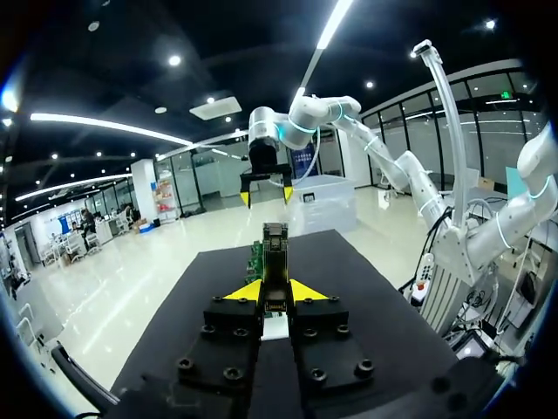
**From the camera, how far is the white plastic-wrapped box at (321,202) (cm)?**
251.1 centimetres.

